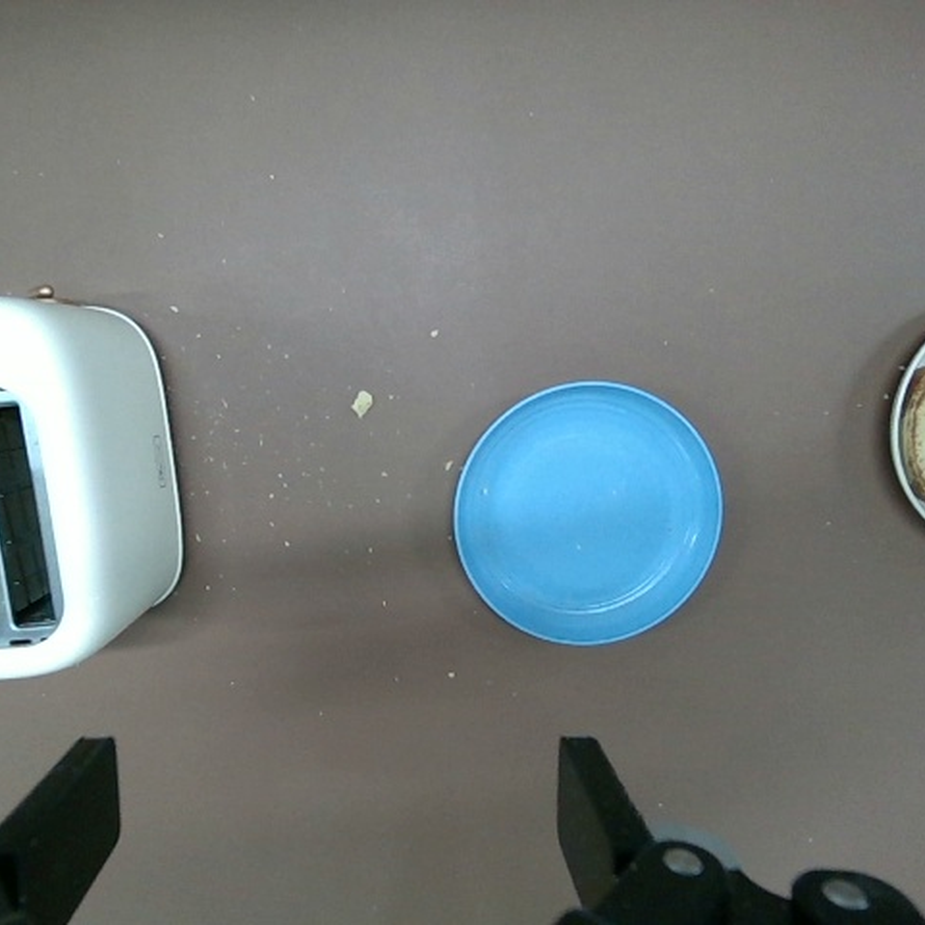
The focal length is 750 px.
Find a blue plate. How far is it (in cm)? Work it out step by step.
Location: (588, 502)
Endpoints: (455, 513), (721, 513)
Size in the image = 721 - 455 = 266 px
Physical size: about 19.7 cm
Distance from the camera = focal length * physical size / size in the image = 750 * 19.7 / 266 = 55.5 cm
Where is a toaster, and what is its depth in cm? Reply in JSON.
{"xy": [45, 386], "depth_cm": 41.0}
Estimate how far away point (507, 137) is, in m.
0.538
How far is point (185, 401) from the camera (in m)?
0.569
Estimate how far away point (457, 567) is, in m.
0.582
